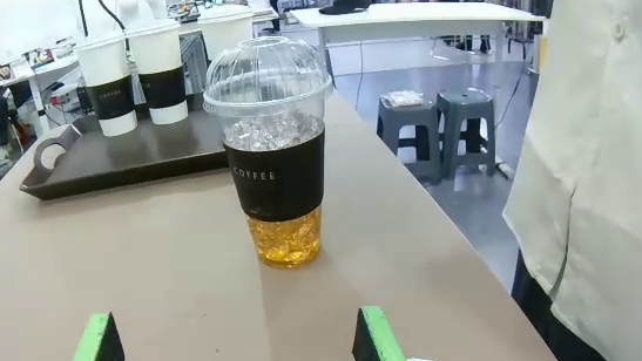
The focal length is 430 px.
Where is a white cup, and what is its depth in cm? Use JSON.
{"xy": [155, 42], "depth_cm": 61.7}
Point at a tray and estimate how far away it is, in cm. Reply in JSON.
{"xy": [186, 136], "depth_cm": 63.6}
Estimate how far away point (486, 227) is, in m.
1.74
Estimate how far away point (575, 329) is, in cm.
30.4
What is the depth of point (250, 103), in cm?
26.4
